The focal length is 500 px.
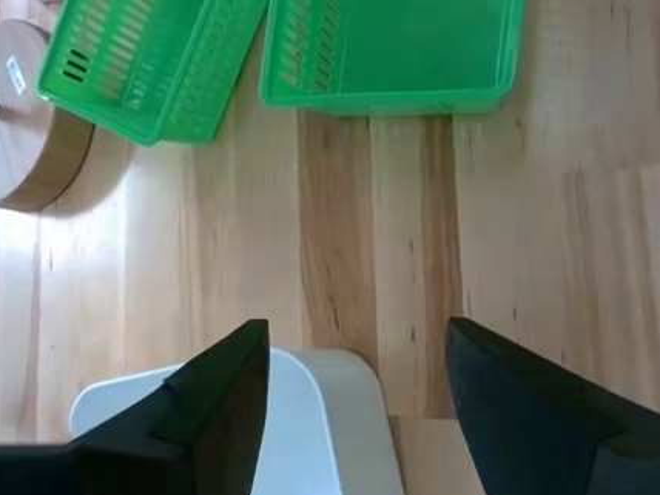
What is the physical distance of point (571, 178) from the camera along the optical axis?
0.764 feet

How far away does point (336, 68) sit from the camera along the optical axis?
11.11 inches

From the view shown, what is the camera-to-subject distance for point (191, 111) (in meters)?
0.286

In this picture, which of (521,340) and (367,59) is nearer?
(521,340)

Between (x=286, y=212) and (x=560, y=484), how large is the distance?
24.1cm

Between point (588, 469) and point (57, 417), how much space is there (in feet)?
1.276

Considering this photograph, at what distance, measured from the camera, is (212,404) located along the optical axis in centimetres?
6.7

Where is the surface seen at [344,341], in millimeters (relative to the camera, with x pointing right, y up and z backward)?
(8, -51, -272)

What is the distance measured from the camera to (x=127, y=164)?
1.148 ft

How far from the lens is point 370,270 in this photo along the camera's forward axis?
0.269m

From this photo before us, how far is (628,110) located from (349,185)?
0.448ft

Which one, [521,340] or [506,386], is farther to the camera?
[521,340]

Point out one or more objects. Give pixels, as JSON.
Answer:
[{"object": "white basket", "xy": [315, 437]}]

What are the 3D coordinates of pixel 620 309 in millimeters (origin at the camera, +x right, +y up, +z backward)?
(127, -27, -220)

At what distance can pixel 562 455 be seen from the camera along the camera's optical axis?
65 mm

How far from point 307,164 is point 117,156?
0.154 metres

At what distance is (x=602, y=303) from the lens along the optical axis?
0.732 ft

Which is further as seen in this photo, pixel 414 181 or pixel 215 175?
pixel 215 175
